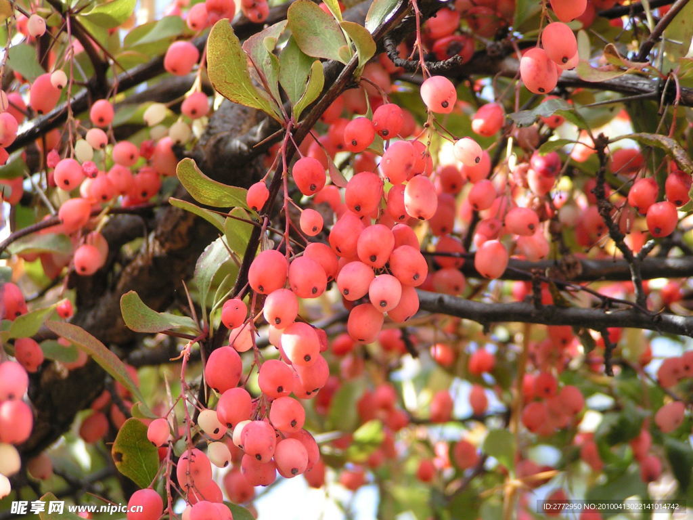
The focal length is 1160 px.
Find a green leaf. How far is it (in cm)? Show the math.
Position in the image: (97, 354)
Edges: (47, 321), (149, 443)
Size in pixels = sqrt((149 - 47)**2 + (443 - 321)**2) = 159 px
Real size ~ 2.6 cm
Distance = focal length * real size / size in pixels = 1160 * 2.6 / 159 = 19.0 cm
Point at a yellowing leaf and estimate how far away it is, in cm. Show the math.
Position in the image: (232, 70)
Edges: (211, 30), (281, 121)
Size in pixels = sqrt((281 - 211)**2 + (121 - 30)**2) = 115 px
Real size ~ 1.8 cm
Distance = focal length * real size / size in pixels = 1160 * 1.8 / 115 = 18.2 cm
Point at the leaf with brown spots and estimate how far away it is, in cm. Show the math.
Position in the image: (135, 453)
Edges: (126, 421), (145, 487)
Size in pixels = sqrt((145 - 126)**2 + (487 - 421)**2) = 69 px
Real size ~ 1.2 cm
Distance = focal length * real size / size in pixels = 1160 * 1.2 / 69 = 20.2 cm
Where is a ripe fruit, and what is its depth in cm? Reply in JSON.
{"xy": [538, 71], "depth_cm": 19.1}
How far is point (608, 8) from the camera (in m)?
0.259
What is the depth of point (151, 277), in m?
0.261
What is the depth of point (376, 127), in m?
0.188
